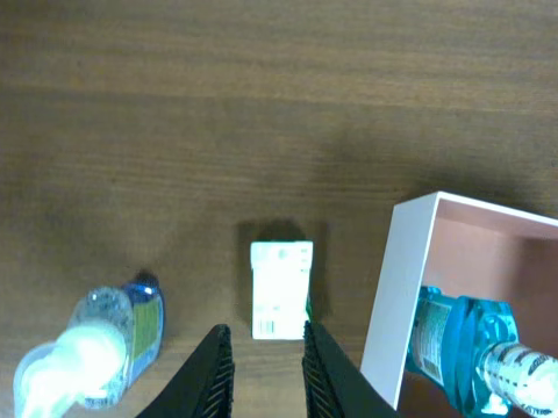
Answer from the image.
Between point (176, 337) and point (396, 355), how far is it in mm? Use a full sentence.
The straight-line distance between point (396, 355) and point (176, 337) is 200 mm.
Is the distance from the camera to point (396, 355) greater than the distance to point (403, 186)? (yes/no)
no
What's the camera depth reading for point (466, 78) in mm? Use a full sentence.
From the viewpoint of this photo, point (466, 78) is 399 mm away.
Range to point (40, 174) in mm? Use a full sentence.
From the lens, point (40, 174) is about 367 mm away.
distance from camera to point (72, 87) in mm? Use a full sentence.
In this image, the depth of point (72, 87) is roughly 379 mm.
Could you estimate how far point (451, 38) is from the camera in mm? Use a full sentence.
The estimated depth of point (451, 38) from the camera is 404 mm.
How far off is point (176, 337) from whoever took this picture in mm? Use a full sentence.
From where the picture was taken, point (176, 337) is about 356 mm away.
